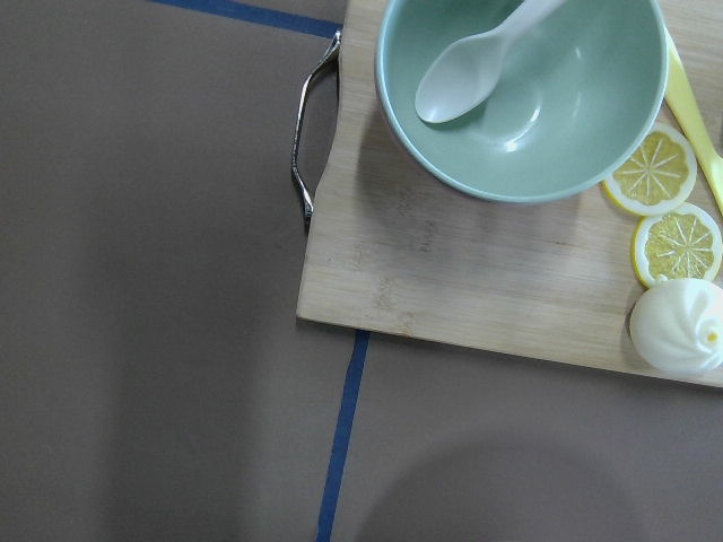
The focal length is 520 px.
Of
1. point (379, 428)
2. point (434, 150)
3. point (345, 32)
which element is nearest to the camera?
point (434, 150)

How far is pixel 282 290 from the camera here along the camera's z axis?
12.73 inches

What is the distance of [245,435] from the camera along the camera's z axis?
32.6 centimetres

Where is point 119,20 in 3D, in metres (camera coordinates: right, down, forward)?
(-0.146, -0.149, 0.313)

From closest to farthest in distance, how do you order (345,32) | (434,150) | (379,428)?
(434,150)
(345,32)
(379,428)

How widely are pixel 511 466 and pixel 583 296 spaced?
11.8 centimetres

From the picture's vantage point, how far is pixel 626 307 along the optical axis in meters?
0.322

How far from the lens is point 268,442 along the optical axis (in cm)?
32.7

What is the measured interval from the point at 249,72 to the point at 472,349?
21.9 centimetres

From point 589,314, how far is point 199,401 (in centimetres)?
24.7

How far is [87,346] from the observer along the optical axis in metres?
0.320

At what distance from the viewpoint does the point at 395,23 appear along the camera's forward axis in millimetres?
251

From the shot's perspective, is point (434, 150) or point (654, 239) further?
point (654, 239)

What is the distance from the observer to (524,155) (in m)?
0.286

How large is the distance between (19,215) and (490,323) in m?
0.293

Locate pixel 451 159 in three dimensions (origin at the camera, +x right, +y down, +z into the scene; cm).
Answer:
(4.7, -5.8, 27.8)

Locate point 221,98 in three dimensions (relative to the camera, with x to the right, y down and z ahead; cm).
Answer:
(-8.6, -10.4, 31.7)

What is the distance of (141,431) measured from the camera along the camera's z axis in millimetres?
323

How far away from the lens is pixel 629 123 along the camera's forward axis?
25.5cm

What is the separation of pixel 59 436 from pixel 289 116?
0.243 m

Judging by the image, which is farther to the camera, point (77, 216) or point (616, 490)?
point (616, 490)

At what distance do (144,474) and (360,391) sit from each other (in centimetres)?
14.4
